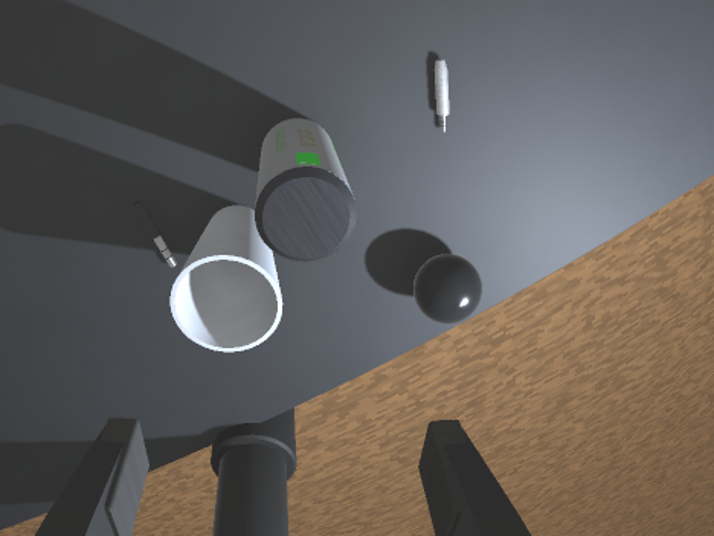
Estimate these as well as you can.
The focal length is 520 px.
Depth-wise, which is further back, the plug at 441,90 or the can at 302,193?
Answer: plug
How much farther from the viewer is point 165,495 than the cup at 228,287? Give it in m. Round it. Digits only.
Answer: 1.38
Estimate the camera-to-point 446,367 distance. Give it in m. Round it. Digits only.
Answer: 1.62
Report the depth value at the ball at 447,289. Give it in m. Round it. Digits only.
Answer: 0.40
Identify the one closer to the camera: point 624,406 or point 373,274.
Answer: point 373,274
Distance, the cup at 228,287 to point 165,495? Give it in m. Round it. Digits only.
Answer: 1.74
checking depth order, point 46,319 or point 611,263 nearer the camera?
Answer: point 46,319
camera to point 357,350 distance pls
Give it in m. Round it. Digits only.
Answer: 0.48
